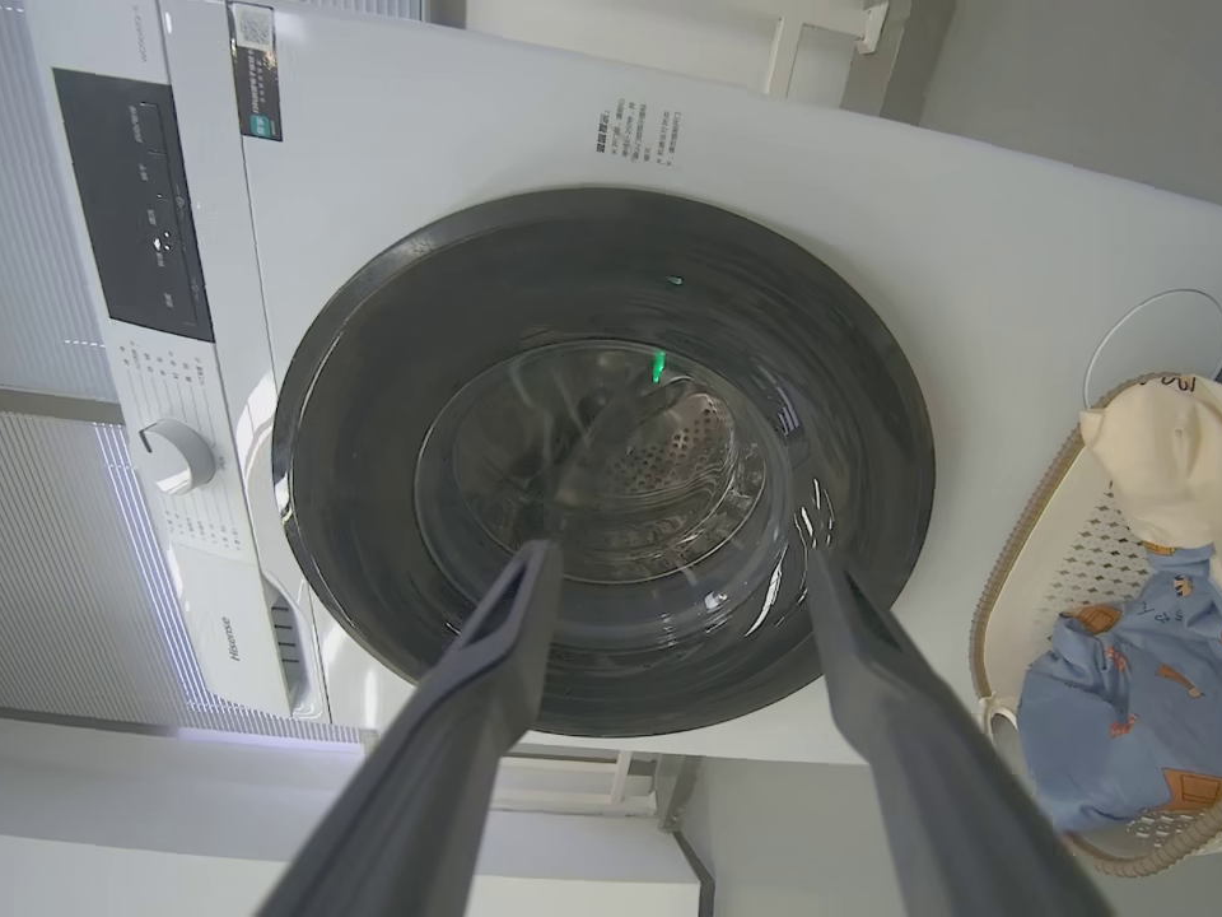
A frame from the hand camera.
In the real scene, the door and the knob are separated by eighteen centimetres, point to point.
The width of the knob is five centimetres.
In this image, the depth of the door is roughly thirty-nine centimetres.
